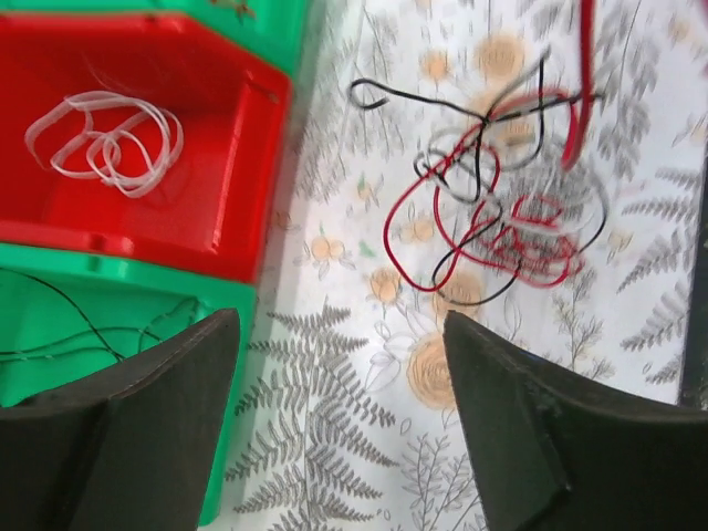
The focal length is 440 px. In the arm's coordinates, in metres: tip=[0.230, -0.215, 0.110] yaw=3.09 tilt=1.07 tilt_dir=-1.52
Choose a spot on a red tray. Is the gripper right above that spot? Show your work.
Red tray: pixel (202, 221)
Where the gripper would land: (374, 333)
Error right in the picture ≈ -0.107 m
Error up in the picture ≈ 0.069 m
Picture right, in the arm's axes = (cos(yaw), sin(yaw)) = (cos(3.09), sin(3.09)) = (-0.999, 0.052)
Picture up, in the arm's axes = (-sin(yaw), cos(yaw)) = (-0.052, -0.999)
Move = error right * picture right + error up * picture up = -0.107 * (-0.999, 0.052) + 0.069 * (-0.052, -0.999) = (0.103, -0.074) m
Target = tip + move = (0.230, -0.215) + (0.103, -0.074) = (0.333, -0.289) m
Distance to move = sqrt(0.103^2 + (-0.074)^2) = 0.127 m
Lined up (within 0.02 m)? 0.127 >= 0.02, so no
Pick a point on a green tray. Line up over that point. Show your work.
Green tray: pixel (138, 303)
Where the gripper would land: (374, 333)
Error right in the picture ≈ -0.144 m
Error up in the picture ≈ 0.018 m
Picture right, in the arm's axes = (cos(yaw), sin(yaw)) = (cos(3.09), sin(3.09)) = (-0.999, 0.052)
Picture up, in the arm's axes = (-sin(yaw), cos(yaw)) = (-0.052, -0.999)
Move = error right * picture right + error up * picture up = -0.144 * (-0.999, 0.052) + 0.018 * (-0.052, -0.999) = (0.143, -0.025) m
Target = tip + move = (0.230, -0.215) + (0.143, -0.025) = (0.373, -0.240) m
Distance to move = sqrt(0.143^2 + (-0.025)^2) = 0.145 m
Lined up already (within 0.02 m)? 0.145 >= 0.02, so no
